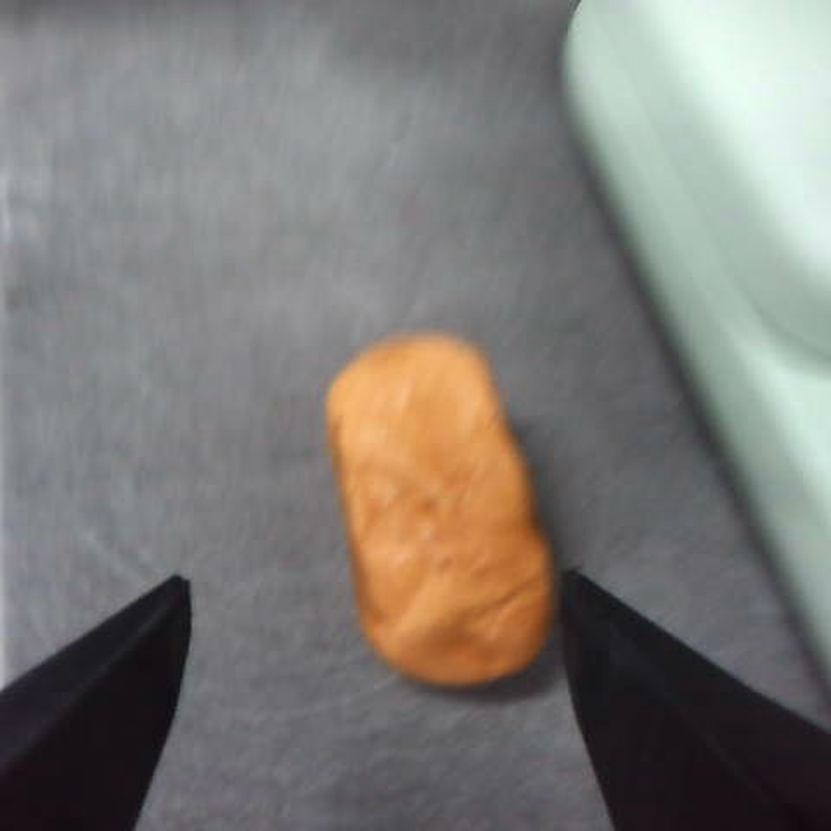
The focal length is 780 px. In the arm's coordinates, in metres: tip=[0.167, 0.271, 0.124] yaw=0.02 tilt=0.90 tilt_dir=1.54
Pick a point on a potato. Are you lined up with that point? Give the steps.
Potato: at (438, 506)
Where the gripper would land if lowered straight down: (348, 711)
Offset right in the image ≈ 0.018 m
Offset up in the image ≈ 0.038 m
Image right, in the arm's axes = (cos(yaw), sin(yaw)) = (cos(0.02), sin(0.02)) = (1.000, 0.020)
Image up, in the arm's axes = (-sin(yaw), cos(yaw)) = (-0.020, 1.000)
Move = offset right × image right + offset up × image up = 0.018 × (1.000, 0.020) + 0.038 × (-0.020, 1.000) = (0.017, 0.038) m
Target = tip + move = (0.167, 0.271) + (0.017, 0.038) = (0.184, 0.309) m
Length of the move = √(0.017² + 0.038²) = 0.042 m
Lined up (within 0.02 m)? 0.042 ≥ 0.02, so no
